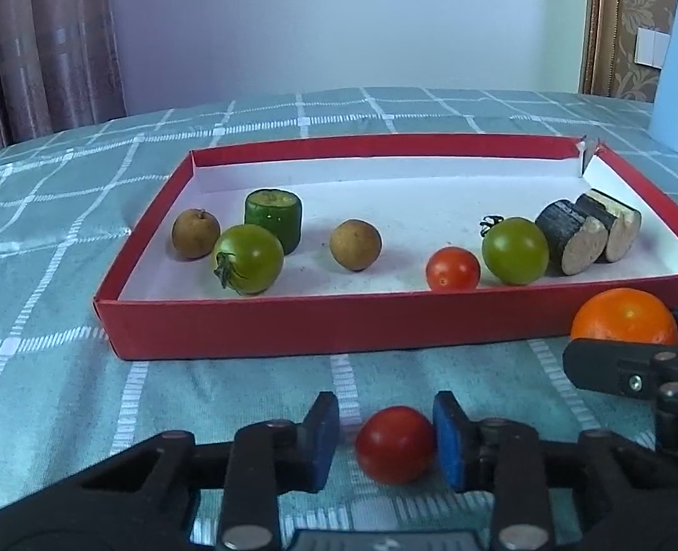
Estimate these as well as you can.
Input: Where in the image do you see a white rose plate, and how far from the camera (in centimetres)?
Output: I don't see any white rose plate in this image.
Input: Quick one: how much further out is point (317, 145) than the tray at (336, 324)? Round it.
Output: Approximately 14 centimeters.
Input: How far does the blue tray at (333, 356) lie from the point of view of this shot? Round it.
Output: I don't see a blue tray.
Input: Along the viewing direction, how far away is point (263, 254)? Round it.
Output: Approximately 22 centimeters.
